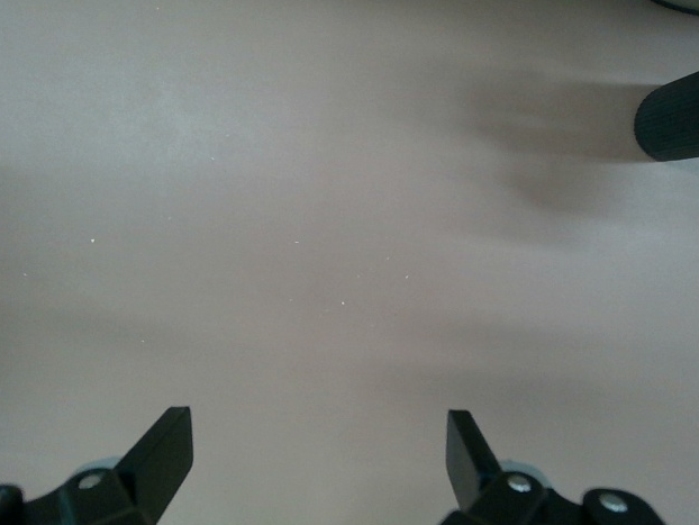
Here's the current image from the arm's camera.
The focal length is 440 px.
[request] What's the camera's distance to pixel (51, 106)? Give it in m.
[reply] 0.542
[request] Estimate how far from the lens pixel (173, 425) is. Give it in m.
[reply] 0.135
[request] What depth does the camera see pixel (608, 141) at? Give it in m.
[reply] 0.549
[request] Guess how far pixel (441, 188) is from the lens. Give it in m.
[reply] 0.556
[request] what is distance of pixel (552, 455) to the camera
Give it in m.
[reply] 0.603
[request] How far does pixel (19, 66) lie from the point of view of this shot? Give it in m.
[reply] 0.536
